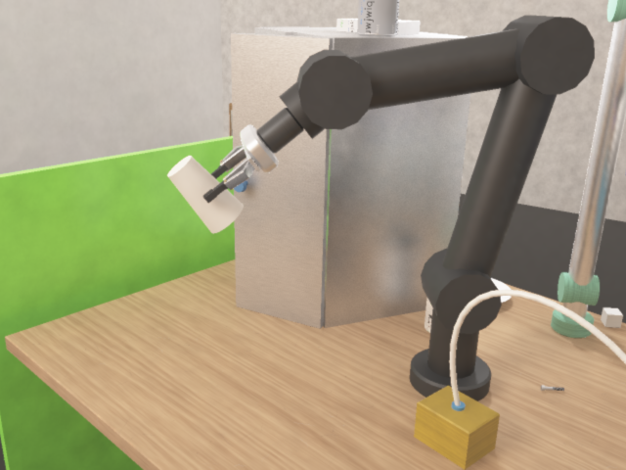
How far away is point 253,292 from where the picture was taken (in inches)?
52.41

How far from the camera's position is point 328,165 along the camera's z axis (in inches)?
46.42

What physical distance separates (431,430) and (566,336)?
48.1 centimetres

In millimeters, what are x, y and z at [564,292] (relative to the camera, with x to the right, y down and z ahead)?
(490, 111, 1254)

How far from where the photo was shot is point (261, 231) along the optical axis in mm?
1276

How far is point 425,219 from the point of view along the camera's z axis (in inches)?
51.10

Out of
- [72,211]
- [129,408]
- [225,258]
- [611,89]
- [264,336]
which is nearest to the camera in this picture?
[129,408]

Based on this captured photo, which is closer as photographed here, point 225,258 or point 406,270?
point 406,270

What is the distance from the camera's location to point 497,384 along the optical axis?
1.115 meters

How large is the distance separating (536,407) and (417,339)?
0.892 feet

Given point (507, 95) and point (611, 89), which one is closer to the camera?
point (507, 95)

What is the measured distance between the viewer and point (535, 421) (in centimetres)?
101.8

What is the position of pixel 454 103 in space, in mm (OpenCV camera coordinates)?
(270, -252, 1234)

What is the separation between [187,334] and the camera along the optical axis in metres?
1.253

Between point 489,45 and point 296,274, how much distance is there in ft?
1.885

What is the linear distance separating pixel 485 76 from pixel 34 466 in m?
1.250

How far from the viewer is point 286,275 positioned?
1281 mm
